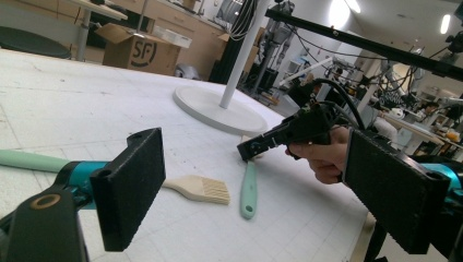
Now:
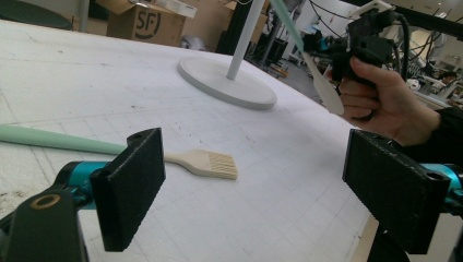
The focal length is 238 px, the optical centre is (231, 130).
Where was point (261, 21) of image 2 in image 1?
[253, 52]
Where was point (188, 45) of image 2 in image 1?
[182, 73]
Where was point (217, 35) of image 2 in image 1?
[211, 64]
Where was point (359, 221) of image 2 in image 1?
[347, 246]
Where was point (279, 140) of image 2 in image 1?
[269, 166]
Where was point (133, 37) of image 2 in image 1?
[129, 65]
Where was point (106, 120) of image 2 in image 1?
[105, 146]
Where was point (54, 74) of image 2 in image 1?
[56, 102]
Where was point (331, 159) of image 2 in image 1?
[320, 186]
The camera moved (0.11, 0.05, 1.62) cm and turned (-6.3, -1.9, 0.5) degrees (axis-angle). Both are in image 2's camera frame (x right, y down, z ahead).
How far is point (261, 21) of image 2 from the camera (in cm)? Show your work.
Same point in image 1: (253, 52)
Lens distortion: small
With the camera's turn undone = (253, 52) rotated by (6.3, 1.9, -0.5) degrees = (261, 21)
Disparity in x = 261 - 261 = 0 px, too small to triangulate
Depth ~ 313.6 cm
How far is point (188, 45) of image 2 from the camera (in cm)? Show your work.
Same point in image 1: (182, 73)
Lens distortion: small
With the camera's turn undone = (182, 73) rotated by (6.3, 1.9, -0.5) degrees = (188, 45)
Disparity in x = 188 - 188 = 0 px, too small to triangulate
Depth ~ 250.6 cm
